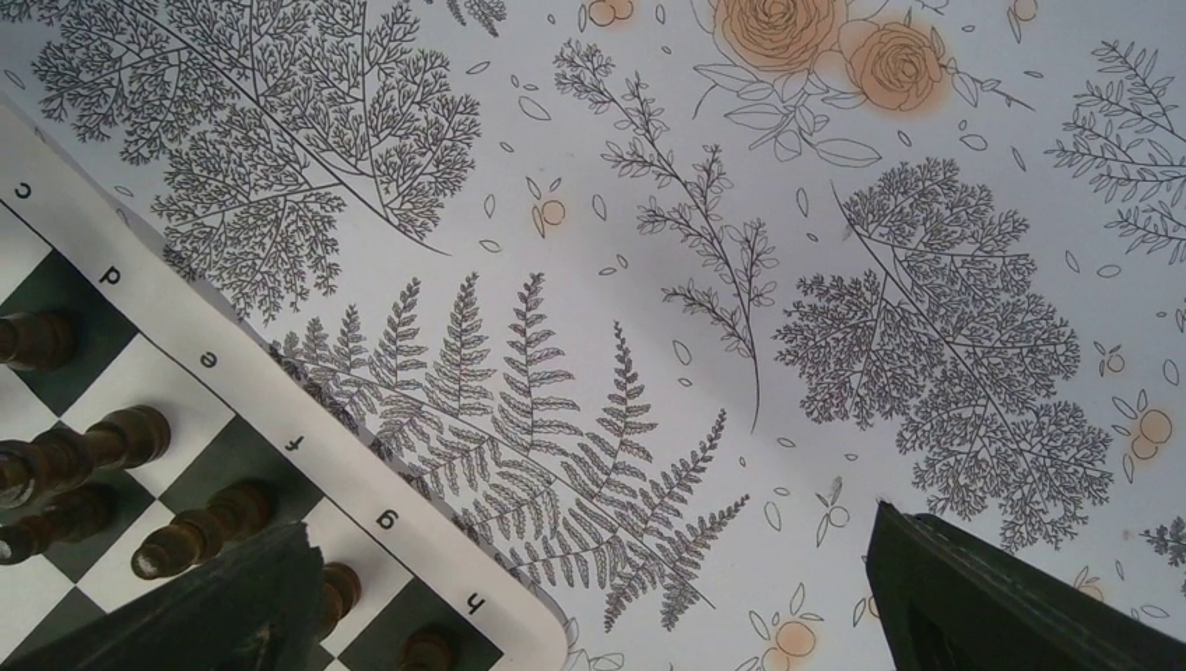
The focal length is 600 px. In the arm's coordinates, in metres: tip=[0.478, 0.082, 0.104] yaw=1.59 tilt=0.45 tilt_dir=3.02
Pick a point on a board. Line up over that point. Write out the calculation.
Board: pixel (167, 357)
Spot straight below the gripper: (591, 449)
Error right in the image ~ -0.129 m
Error up in the image ~ 0.030 m
Image right, in the arm's axes = (cos(yaw), sin(yaw)) = (cos(1.59), sin(1.59)) = (-0.019, 1.000)
Image up, in the arm's axes = (-sin(yaw), cos(yaw)) = (-1.000, -0.019)
Move = error right * image right + error up * image up = -0.129 * (-0.019, 1.000) + 0.030 * (-1.000, -0.019) = (-0.028, -0.130) m
New position = tip + move = (0.478, 0.082) + (-0.028, -0.130) = (0.450, -0.048) m
Distance to move = sqrt((-0.028)**2 + (-0.130)**2) = 0.133 m
Lined up to begin with (within 0.02 m)? 0.133 >= 0.02, so no
